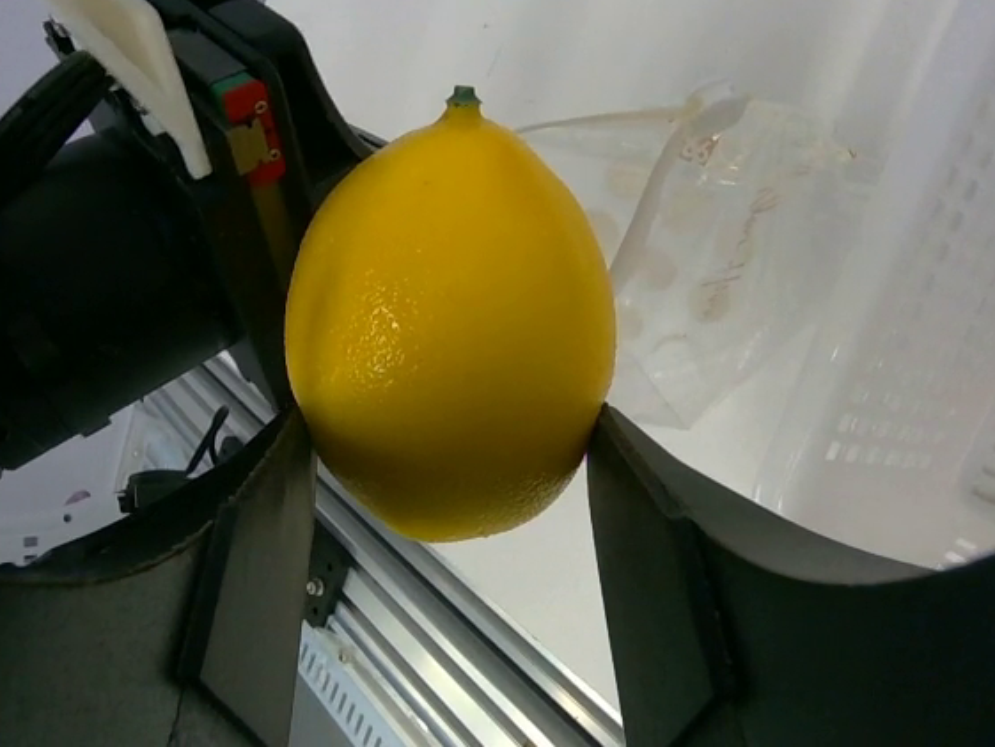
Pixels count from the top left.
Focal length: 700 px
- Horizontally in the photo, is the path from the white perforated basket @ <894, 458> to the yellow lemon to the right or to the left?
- left
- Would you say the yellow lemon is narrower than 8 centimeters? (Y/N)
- Y
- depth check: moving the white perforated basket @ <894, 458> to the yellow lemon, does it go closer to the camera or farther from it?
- closer
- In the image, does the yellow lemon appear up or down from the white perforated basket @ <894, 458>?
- up
